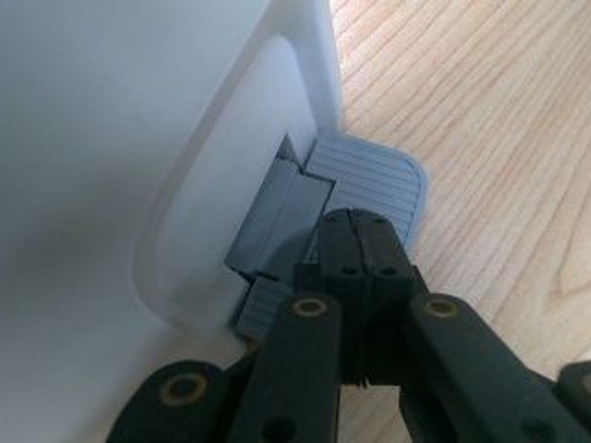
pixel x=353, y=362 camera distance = 7.9 centimetres
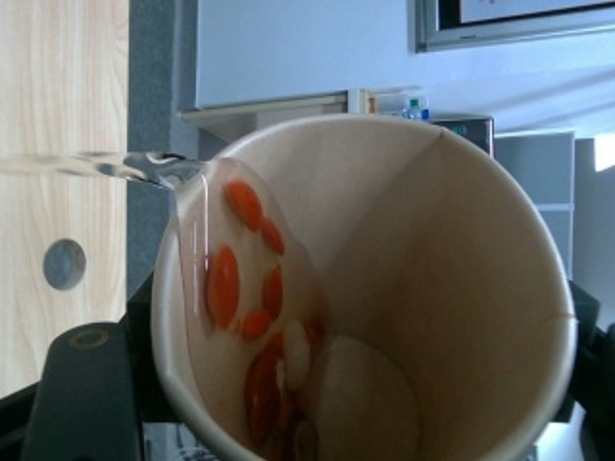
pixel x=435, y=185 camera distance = 10.3 centimetres
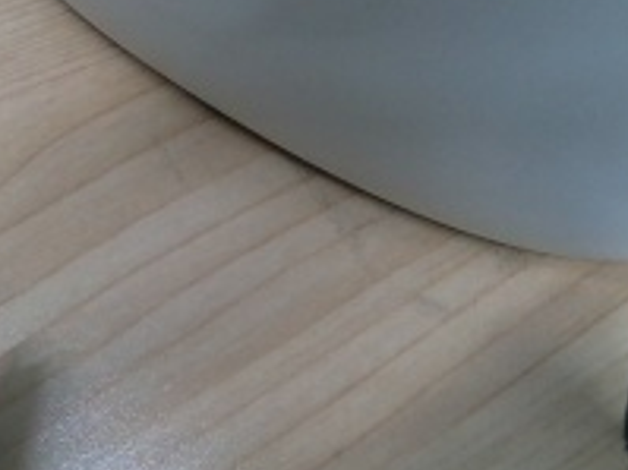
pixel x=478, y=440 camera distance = 10.2 centimetres
